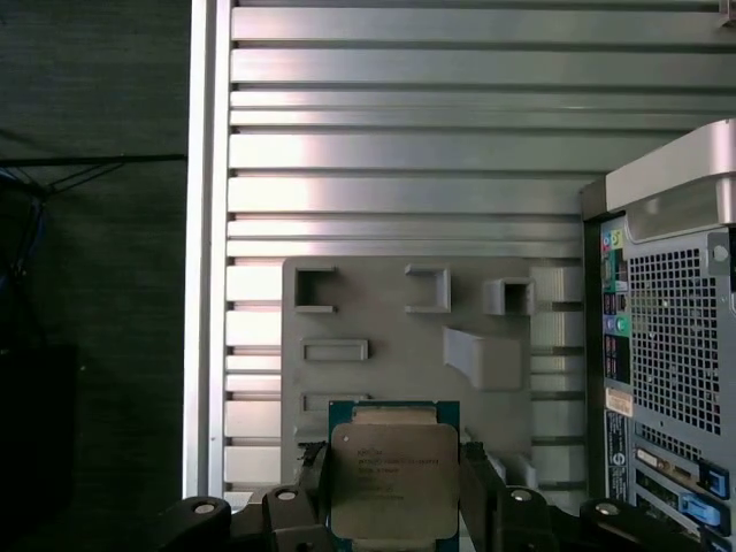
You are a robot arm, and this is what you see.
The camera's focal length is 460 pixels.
Seen from the camera, of the cpu at (x=393, y=476) and the grey holder plate at (x=403, y=334) the further one is the grey holder plate.
Seen from the camera, of the surface at (x=217, y=215) and the surface at (x=96, y=368) the further one is the surface at (x=96, y=368).
Seen from the camera, of the surface at (x=672, y=429) and the surface at (x=89, y=244) the further one is the surface at (x=89, y=244).
The distance between the lens and the surface at (x=147, y=265) is 1.25 m.
